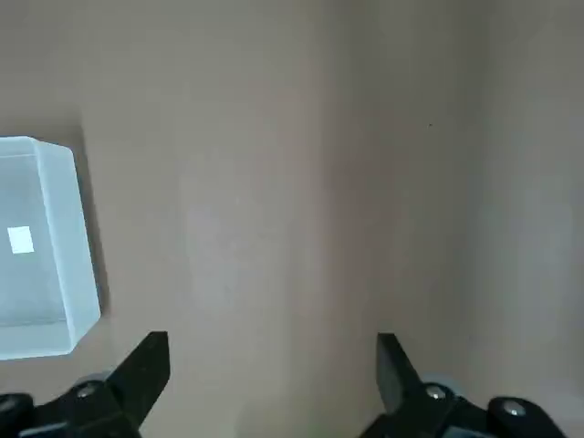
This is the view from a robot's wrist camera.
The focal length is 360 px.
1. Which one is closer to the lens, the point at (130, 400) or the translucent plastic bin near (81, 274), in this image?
That's the point at (130, 400).
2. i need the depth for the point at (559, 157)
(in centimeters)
Around 60.4 cm.
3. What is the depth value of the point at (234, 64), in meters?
0.569 m or so.
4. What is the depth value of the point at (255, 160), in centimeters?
Looks like 59.3 cm.
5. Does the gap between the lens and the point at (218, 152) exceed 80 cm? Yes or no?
No
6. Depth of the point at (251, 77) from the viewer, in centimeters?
Depth: 57.3 cm.
